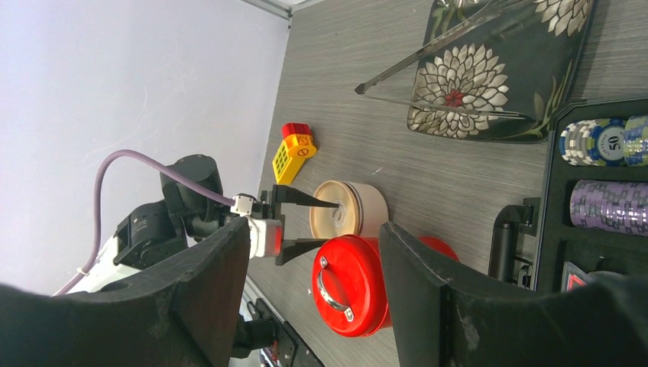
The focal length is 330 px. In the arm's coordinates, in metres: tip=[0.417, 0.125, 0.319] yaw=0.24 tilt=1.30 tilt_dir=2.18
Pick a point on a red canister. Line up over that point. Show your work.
Red canister: pixel (349, 293)
Where the gripper would land: (536, 247)
Gap right in the image: about -0.143 m
Gap up in the image: about -0.043 m
Image right, in the arm's axes = (cos(yaw), sin(yaw)) = (cos(0.24), sin(0.24)) = (0.971, 0.238)
Image up, in the arm's axes = (-sin(yaw), cos(yaw)) = (-0.238, 0.971)
Move = gap right * image right + gap up * image up = -0.143 * (0.971, 0.238) + (-0.043) * (-0.238, 0.971) = (-0.129, -0.076) m
Goal = tip + move = (0.417, 0.125) + (-0.129, -0.076) = (0.288, 0.049) m
Distance to move = sqrt((-0.129)^2 + (-0.076)^2) = 0.150 m
Lined up before the move (within 0.02 m)? 0.150 >= 0.02, so no
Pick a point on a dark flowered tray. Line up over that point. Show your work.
Dark flowered tray: pixel (503, 69)
Where the gripper would land: (536, 247)
Gap right in the image: about -0.018 m
Gap up in the image: about 0.208 m
Image right, in the arm's axes = (cos(yaw), sin(yaw)) = (cos(0.24), sin(0.24)) = (0.971, 0.238)
Image up, in the arm's axes = (-sin(yaw), cos(yaw)) = (-0.238, 0.971)
Move = gap right * image right + gap up * image up = -0.018 * (0.971, 0.238) + 0.208 * (-0.238, 0.971) = (-0.067, 0.198) m
Goal = tip + move = (0.417, 0.125) + (-0.067, 0.198) = (0.350, 0.323) m
Distance to move = sqrt((-0.067)^2 + 0.198^2) = 0.209 m
Lined up before the move (within 0.02 m)? 0.209 >= 0.02, so no
